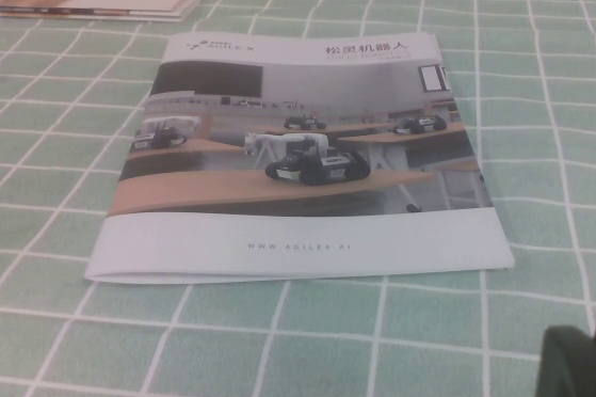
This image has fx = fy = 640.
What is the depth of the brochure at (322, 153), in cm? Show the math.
Actual size ≈ 20.5 cm
Endpoints: (127, 159), (473, 150)
Size in pixels = √((473 − 127)² + (159 − 150)²) = 346 px
Distance = focal length × actual size / size in pixels = 640 × 20.5 / 346 = 37.9 cm
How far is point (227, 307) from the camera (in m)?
0.300
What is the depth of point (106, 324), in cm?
29.4
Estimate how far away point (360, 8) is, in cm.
56.4
